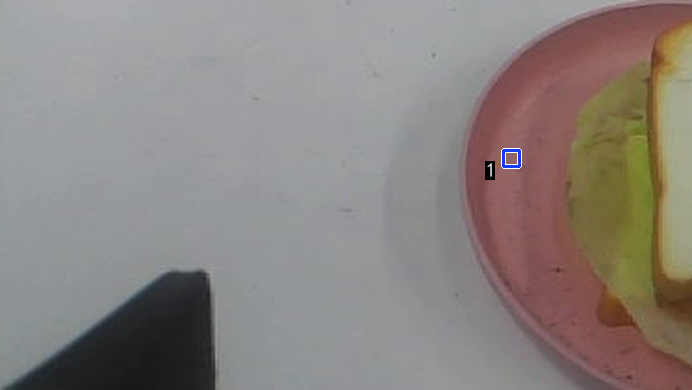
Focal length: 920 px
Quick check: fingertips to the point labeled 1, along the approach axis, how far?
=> 0.287 meters
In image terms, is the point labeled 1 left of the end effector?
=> no
